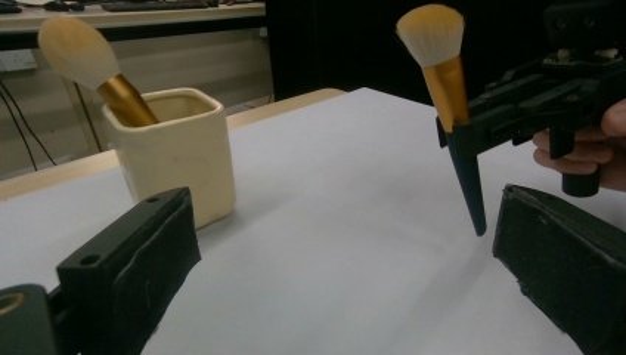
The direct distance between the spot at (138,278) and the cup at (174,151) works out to 0.200 meters.
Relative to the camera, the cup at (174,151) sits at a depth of 0.243 meters.
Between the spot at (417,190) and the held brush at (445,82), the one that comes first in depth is the held brush at (445,82).
